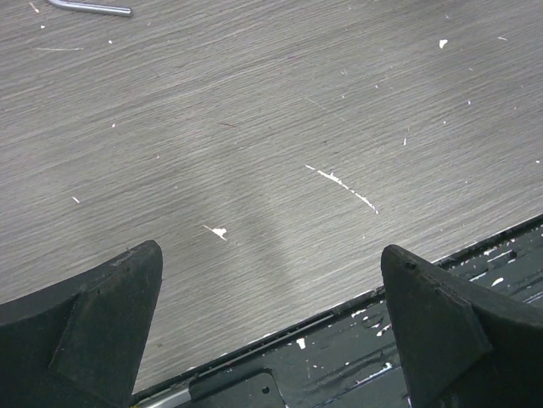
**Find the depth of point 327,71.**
Close to 33.5 centimeters.

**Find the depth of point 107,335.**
Close to 10.1 centimeters.

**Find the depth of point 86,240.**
Close to 30.4 centimeters.

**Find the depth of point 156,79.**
Close to 31.8 centimeters.

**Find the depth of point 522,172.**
Close to 35.3 centimeters.

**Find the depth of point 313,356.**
Close to 32.0 centimeters.

